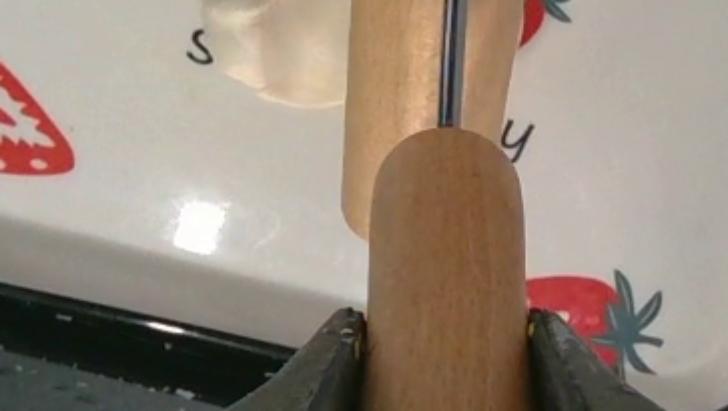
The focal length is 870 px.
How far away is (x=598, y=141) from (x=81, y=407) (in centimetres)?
22.9

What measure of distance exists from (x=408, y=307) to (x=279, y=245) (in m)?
0.181

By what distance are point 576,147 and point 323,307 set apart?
11.0cm

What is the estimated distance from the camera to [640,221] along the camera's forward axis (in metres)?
0.288

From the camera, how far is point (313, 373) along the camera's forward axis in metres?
0.112

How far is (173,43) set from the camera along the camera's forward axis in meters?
0.263

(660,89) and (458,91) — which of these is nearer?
(458,91)

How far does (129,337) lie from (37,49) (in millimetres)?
119

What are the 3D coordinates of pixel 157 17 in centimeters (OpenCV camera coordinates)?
(-5.9, -5.5, 25.9)

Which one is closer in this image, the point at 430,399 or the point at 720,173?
the point at 430,399

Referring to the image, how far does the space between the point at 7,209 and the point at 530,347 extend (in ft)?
0.734

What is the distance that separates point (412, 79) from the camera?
188 mm

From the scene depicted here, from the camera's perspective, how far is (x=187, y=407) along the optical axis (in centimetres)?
35.3

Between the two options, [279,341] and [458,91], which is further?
[279,341]

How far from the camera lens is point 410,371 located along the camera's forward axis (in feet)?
0.383

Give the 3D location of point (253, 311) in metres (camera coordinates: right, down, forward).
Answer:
(-0.039, 0.039, 0.320)

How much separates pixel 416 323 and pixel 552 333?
2.1 cm

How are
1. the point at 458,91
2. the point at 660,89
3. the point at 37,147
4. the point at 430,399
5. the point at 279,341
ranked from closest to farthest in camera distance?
the point at 430,399 < the point at 458,91 < the point at 660,89 < the point at 37,147 < the point at 279,341

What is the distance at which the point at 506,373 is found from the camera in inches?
4.63

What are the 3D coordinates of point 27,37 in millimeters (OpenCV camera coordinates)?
(-98, -49, 265)

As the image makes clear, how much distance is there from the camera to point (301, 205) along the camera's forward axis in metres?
0.294

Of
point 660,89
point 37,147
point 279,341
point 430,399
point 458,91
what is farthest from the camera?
point 279,341

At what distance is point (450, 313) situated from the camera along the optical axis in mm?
123
